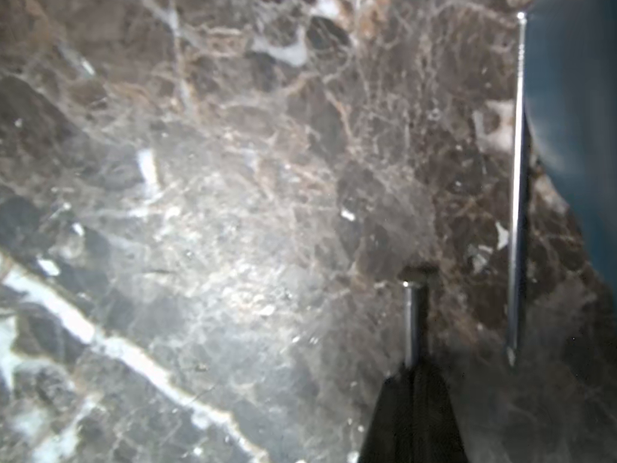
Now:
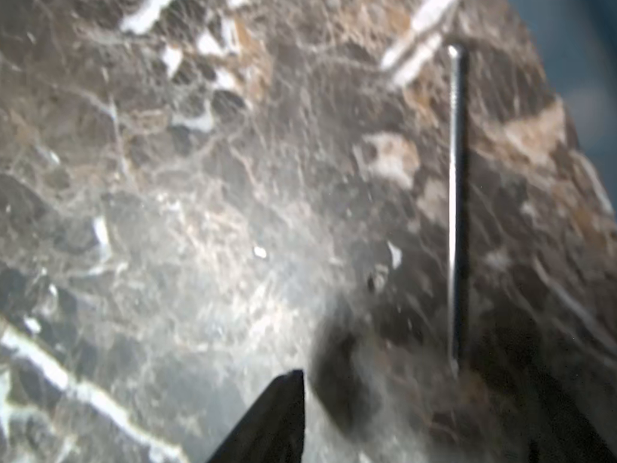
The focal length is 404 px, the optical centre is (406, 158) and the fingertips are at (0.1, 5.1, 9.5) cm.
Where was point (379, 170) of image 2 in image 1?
[500, 142]
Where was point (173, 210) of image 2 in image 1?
[245, 154]
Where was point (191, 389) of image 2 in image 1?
[248, 354]
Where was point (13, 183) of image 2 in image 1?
[26, 91]
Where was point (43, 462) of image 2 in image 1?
[57, 418]
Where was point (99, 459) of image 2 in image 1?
[129, 420]
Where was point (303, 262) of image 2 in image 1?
[398, 232]
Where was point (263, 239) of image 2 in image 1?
[352, 202]
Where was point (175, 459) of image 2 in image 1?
[223, 425]
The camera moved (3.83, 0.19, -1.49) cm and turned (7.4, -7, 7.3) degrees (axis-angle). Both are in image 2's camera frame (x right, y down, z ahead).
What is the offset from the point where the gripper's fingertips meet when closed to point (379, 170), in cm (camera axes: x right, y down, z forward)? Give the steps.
In image 1: (500, 142)
Lens distortion: small
Corrected for the turn = (500, 142) rotated by (-7.4, 7, -7.3) degrees = (554, 179)
Shift in x = 554 - 379 = 175 px
Pixels from centre = 554 - 406 = 148 px
Depth = (focal length * move right - pixels from centre * move ahead) / shift = (404 * 3.83 - 148 * (-1.49)) / 175 = (1547.32 - (-220.52)) / 175 = 1767.84 / 175 = 10.1 cm
Right of the camera = (x - centre x) * depth / focal length = (379 - 406) * 10.1 / 404 = -0.7 cm
Down from the camera = (y - centre y) * depth / focal length = (170 - 158) * 10.1 / 404 = 0.3 cm
From the fingertips = (right, down, depth) - fingertips = (-0.7, 0.3, 10.1) - (0.1, 5.1, 9.5) = (-0.8, -4.8, 0.6) cm
Is that point where the fingertips would close? no
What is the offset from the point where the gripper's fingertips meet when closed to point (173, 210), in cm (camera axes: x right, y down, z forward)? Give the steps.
In image 1: (245, 154)
Lens distortion: small
Corrected for the turn = (245, 154) rotated by (-7.4, 7, -7.3) degrees = (302, 222)
Shift in x = 302 - 173 = 129 px
Pixels from centre = 302 - 406 = -104 px
Depth = (focal length * move right - pixels from centre * move ahead) / shift = (404 * 3.83 - (-104) * (-1.49)) / 129 = (1547.32 - 154.96) / 129 = 1392.36 / 129 = 10.8 cm
Right of the camera = (x - centre x) * depth / focal length = (173 - 406) * 10.8 / 404 = -6.2 cm
Down from the camera = (y - centre y) * depth / focal length = (210 - 158) * 10.8 / 404 = 1.4 cm
From the fingertips = (right, down, depth) - fingertips = (-6.2, 1.4, 10.8) - (0.1, 5.1, 9.5) = (-6.3, -3.7, 1.3) cm
Is that point where the fingertips would close? no
